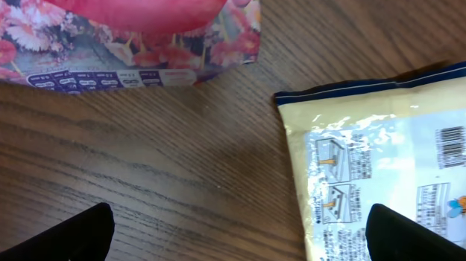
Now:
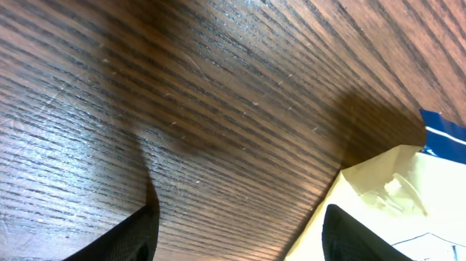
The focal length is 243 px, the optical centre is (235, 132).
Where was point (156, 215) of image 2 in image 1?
on the gripper
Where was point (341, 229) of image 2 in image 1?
on the gripper
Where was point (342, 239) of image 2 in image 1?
on the gripper
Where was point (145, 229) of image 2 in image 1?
on the gripper
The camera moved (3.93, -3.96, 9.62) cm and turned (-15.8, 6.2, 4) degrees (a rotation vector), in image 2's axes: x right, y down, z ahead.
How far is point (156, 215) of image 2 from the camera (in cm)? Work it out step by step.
Match in image 1: it moves with the camera, so can't triangulate
Depth ≈ 9.4 cm
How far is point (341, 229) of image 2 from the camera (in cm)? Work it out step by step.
Match in image 1: it moves with the camera, so can't triangulate
Depth ≈ 7.5 cm
